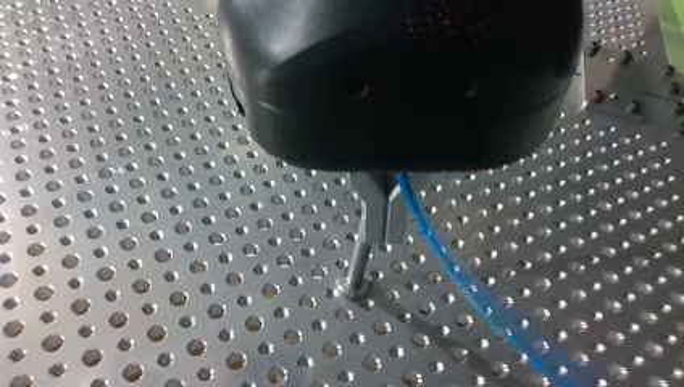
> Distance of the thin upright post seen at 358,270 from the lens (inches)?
Estimated at 9.8 inches.
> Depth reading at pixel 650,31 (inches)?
About 19.7 inches from the camera.
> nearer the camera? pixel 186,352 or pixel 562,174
Pixel 186,352, by the look of it.
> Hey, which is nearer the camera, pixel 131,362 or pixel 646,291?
Pixel 131,362 is closer.
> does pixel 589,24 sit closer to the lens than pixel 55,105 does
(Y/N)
N
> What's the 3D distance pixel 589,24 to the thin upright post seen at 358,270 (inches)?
Around 15.9 inches.
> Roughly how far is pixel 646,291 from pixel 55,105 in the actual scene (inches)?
Estimated: 15.3 inches.
